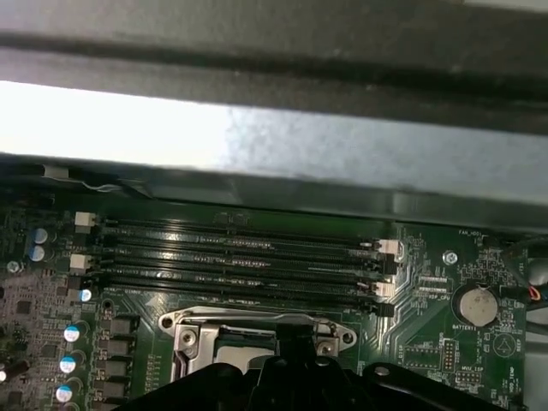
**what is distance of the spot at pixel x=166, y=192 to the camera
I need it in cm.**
17.5

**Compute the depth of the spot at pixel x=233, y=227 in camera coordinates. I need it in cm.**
17.8

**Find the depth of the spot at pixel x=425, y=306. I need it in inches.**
7.1

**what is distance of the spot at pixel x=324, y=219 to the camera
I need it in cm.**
17.9

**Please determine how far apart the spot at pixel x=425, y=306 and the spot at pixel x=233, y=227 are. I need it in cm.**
11.0

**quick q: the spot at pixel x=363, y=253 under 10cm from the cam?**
no

